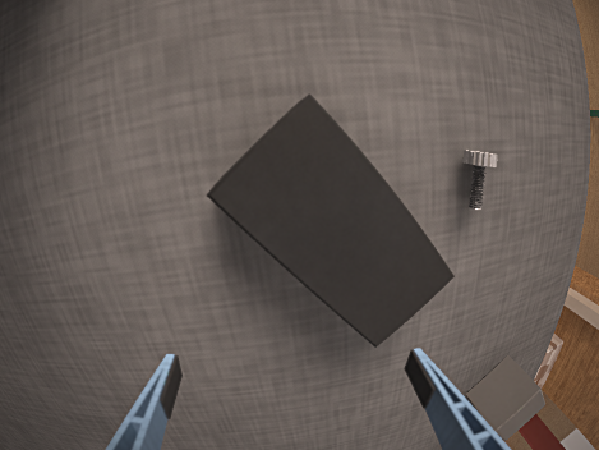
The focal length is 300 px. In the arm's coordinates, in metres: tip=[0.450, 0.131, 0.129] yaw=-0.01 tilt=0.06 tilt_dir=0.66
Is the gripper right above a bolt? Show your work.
Bolt: at (479, 174)
Spot straight below the gripper: (280, 279)
Error right in the picture ≈ 0.102 m
Error up in the picture ≈ 0.060 m
Picture right, in the arm's axes = (cos(yaw), sin(yaw)) = (cos(-0.01), sin(-0.01)) = (1.000, -0.010)
Picture up, in the arm's axes = (-sin(yaw), cos(yaw)) = (0.010, 1.000)
Move = error right × picture right + error up × picture up = 0.102 × (1.000, -0.010) + 0.060 × (0.010, 1.000) = (0.103, 0.059) m
Goal = tip + move = (0.450, 0.131) + (0.103, 0.059) = (0.553, 0.190) m
Length of the move = √(0.103² + 0.059²) = 0.119 m
Lined up (within 0.02 m)? 0.119 ≥ 0.02, so no
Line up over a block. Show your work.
Block: at (332, 223)
Spot straight below the gripper: (280, 279)
Error right in the picture ≈ 0.016 m
Error up in the picture ≈ 0.039 m
Picture right, in the arm's axes = (cos(yaw), sin(yaw)) = (cos(-0.01), sin(-0.01)) = (1.000, -0.010)
Picture up, in the arm's axes = (-sin(yaw), cos(yaw)) = (0.010, 1.000)
Move = error right × picture right + error up × picture up = 0.016 × (1.000, -0.010) + 0.039 × (0.010, 1.000) = (0.016, 0.039) m
Goal = tip + move = (0.450, 0.131) + (0.016, 0.039) = (0.466, 0.170) m
Length of the move = √(0.016² + 0.039²) = 0.042 m
Lined up to begin with (within 0.02 m)? 0.042 ≥ 0.02, so no
